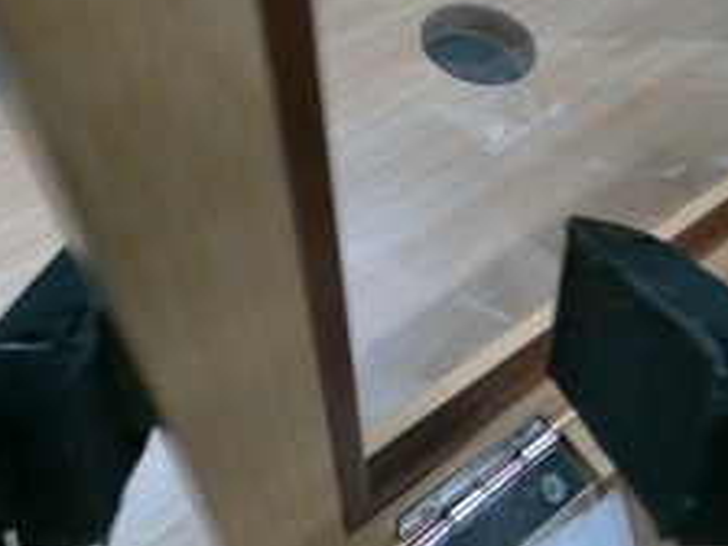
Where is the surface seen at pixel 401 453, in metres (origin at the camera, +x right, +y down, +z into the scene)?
(0.006, 0.029, 0.115)

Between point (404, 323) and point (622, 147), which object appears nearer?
point (404, 323)

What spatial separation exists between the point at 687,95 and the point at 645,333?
25.6 cm

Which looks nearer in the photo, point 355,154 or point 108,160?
point 108,160

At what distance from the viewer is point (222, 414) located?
0.229 ft

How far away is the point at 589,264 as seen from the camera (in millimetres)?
98

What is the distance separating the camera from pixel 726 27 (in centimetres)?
33.4

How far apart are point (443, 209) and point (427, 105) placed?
5.1 centimetres

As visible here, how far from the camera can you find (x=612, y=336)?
92 millimetres

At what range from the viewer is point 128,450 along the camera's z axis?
8.0cm

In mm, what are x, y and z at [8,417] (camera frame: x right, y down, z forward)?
(-36, 15, 69)

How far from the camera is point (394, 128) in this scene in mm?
275

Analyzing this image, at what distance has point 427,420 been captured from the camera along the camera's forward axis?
118mm

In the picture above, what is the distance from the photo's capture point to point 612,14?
12.94 inches

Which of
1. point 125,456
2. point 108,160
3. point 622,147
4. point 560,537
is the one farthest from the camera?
point 622,147

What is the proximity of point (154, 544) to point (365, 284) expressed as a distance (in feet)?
0.34

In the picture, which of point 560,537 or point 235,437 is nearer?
point 235,437

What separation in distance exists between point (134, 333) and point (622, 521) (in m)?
0.13

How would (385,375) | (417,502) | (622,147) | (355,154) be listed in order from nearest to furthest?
1. (417,502)
2. (385,375)
3. (355,154)
4. (622,147)

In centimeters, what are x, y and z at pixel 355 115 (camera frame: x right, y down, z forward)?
(-0.4, -6.1, 27.6)

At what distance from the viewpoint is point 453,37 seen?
12.13 inches

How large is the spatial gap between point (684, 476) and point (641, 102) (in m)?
0.25

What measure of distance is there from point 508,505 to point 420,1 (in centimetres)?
24.7
